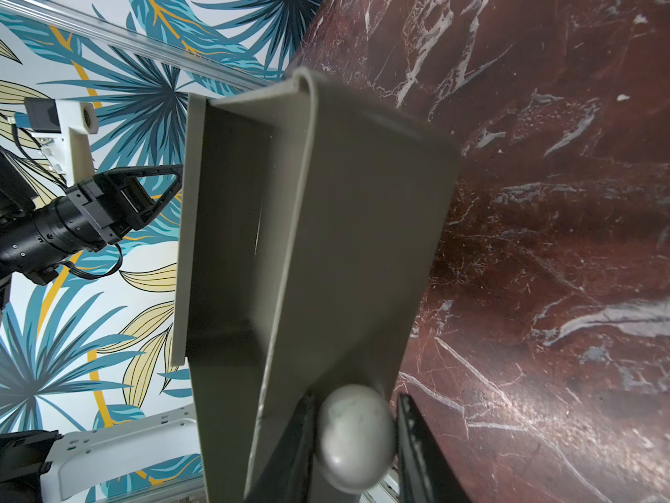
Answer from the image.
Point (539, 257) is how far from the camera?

19.1 cm

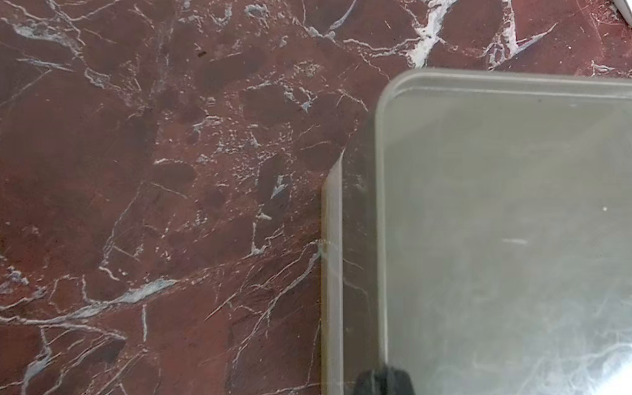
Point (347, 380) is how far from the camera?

17.9 cm

